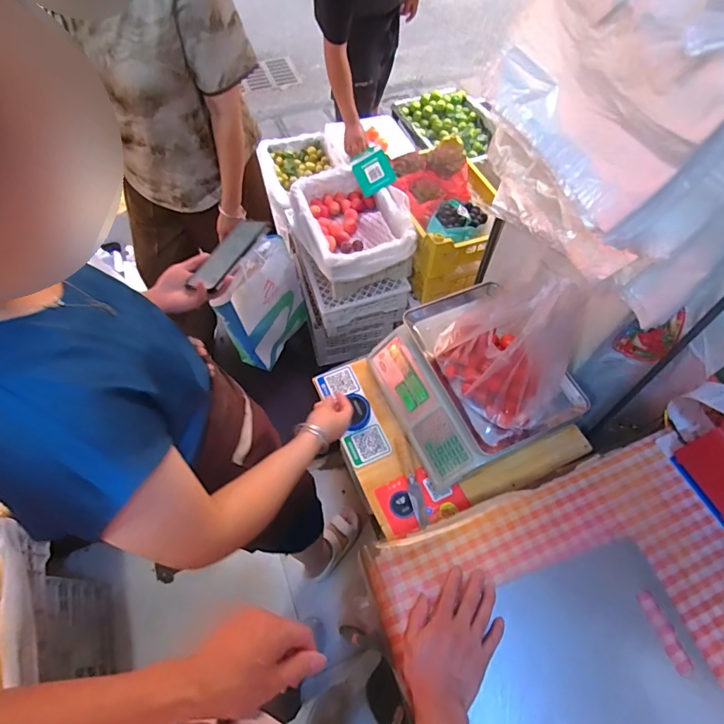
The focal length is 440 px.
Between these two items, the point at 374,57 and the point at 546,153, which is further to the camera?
the point at 374,57

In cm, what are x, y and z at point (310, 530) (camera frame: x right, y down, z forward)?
(-13.1, 42.6, 111.3)

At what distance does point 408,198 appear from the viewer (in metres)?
1.339

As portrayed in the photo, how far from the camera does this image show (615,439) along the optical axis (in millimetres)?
911

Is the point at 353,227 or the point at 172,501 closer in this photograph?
the point at 172,501

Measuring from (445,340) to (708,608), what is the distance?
0.547 metres

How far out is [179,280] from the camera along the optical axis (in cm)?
70.5

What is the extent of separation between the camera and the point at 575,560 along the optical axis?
639 millimetres

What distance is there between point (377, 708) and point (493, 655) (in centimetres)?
80.9

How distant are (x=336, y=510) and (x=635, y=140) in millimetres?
1259

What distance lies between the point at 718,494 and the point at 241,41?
3.769ft

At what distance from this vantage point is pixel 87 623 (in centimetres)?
118.8

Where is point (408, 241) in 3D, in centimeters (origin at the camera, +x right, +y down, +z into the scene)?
(13.4, -34.5, 126.0)

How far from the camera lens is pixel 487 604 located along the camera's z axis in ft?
1.951

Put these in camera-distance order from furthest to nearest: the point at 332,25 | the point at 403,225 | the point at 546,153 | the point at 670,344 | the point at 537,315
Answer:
1. the point at 332,25
2. the point at 403,225
3. the point at 670,344
4. the point at 537,315
5. the point at 546,153

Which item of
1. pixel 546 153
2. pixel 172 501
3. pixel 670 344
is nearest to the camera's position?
pixel 172 501

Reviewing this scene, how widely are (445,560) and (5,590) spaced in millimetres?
945

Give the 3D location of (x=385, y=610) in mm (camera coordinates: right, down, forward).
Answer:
(33, 351, 621)

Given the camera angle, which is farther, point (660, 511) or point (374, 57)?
point (374, 57)

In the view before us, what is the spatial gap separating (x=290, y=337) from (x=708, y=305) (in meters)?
1.240

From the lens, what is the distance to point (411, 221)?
1.258 metres

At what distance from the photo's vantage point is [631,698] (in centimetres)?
56.3

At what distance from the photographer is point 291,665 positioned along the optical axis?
16.58 inches
